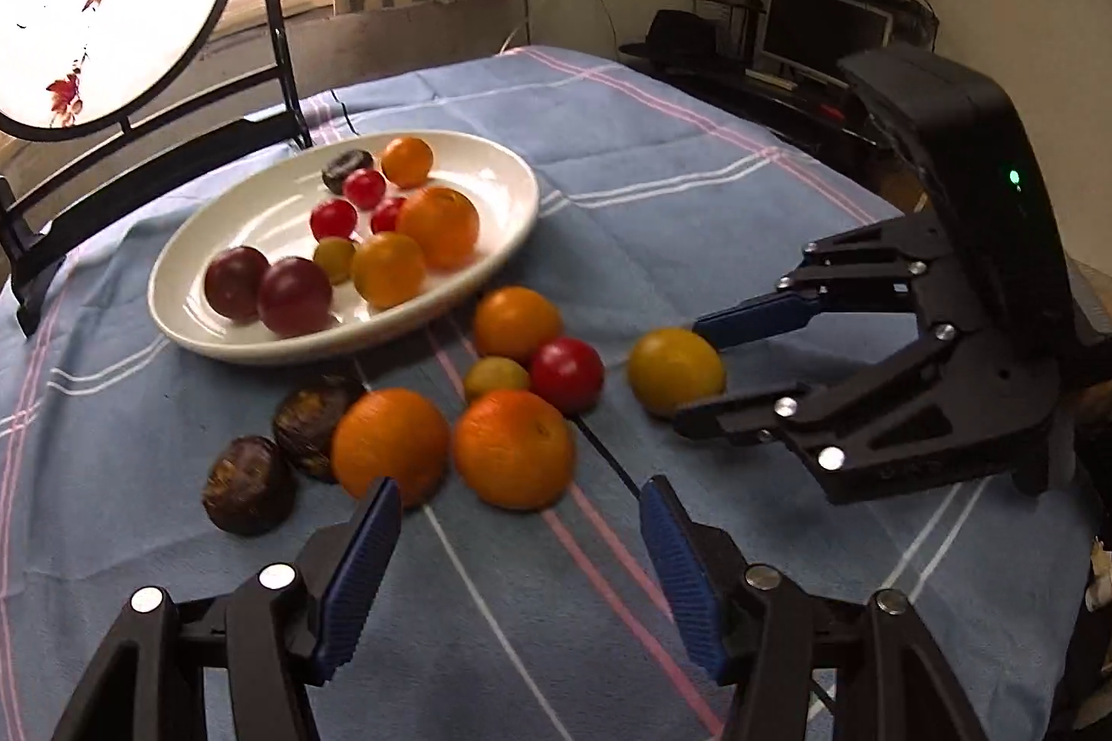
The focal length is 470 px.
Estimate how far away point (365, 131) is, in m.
0.450
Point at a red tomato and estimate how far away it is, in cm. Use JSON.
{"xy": [566, 370], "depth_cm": 18.5}
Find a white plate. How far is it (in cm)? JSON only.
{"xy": [264, 214], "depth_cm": 31.2}
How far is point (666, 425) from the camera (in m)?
0.193
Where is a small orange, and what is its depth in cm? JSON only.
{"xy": [515, 452], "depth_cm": 15.4}
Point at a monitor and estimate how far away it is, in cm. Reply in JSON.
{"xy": [814, 27], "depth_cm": 92.5}
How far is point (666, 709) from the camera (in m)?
0.114
